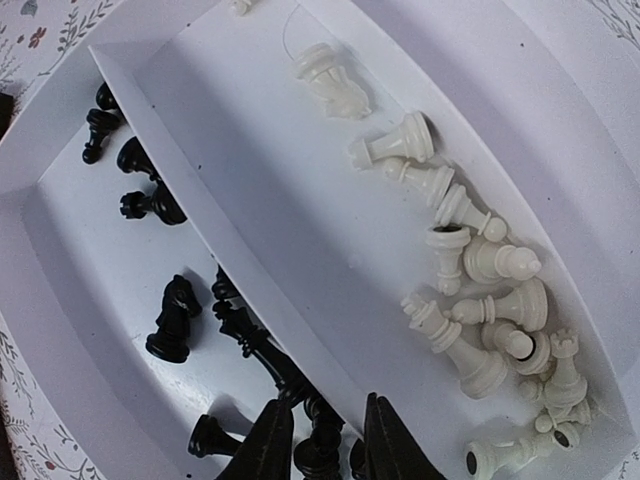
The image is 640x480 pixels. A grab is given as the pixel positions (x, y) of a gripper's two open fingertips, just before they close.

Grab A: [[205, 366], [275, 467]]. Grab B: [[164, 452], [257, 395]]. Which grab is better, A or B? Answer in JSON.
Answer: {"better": "B", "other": "misses"}

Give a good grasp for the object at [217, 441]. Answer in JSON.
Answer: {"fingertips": [[178, 403], [253, 458]]}

